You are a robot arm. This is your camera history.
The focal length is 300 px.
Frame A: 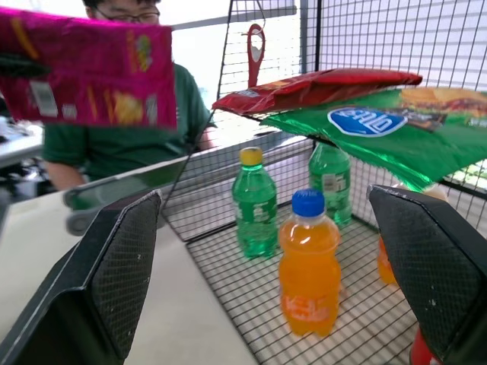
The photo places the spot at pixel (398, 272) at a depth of 83 millimeters.
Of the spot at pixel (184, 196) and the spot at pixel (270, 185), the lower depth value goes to the spot at pixel (270, 185).
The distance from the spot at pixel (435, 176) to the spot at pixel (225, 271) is 313 millimeters.
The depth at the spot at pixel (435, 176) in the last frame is 148 millimeters.
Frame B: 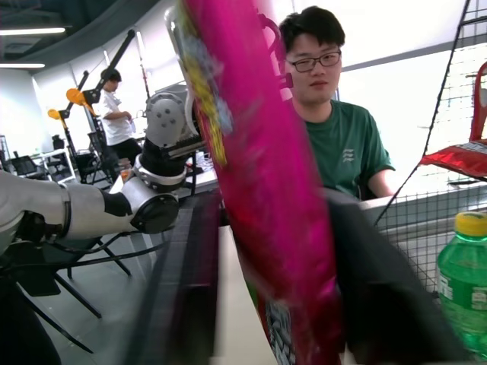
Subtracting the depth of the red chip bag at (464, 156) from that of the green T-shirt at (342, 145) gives 637 millimeters.
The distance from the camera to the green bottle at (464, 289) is 275 millimeters.
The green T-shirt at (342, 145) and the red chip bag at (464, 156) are 652 millimeters apart.
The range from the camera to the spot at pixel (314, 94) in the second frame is 863 millimeters.
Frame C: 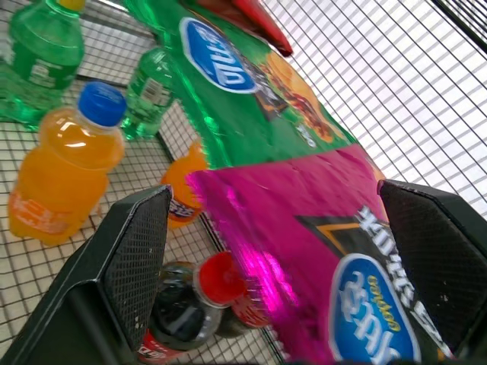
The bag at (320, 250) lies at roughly 102 millimeters from the camera.
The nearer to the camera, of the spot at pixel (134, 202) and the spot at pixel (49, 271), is the spot at pixel (134, 202).
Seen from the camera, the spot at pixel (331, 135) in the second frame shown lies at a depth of 903 millimeters.
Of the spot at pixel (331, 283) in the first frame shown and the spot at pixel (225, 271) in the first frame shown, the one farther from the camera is the spot at pixel (225, 271) in the first frame shown.
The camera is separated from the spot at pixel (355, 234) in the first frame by 441 millimeters.
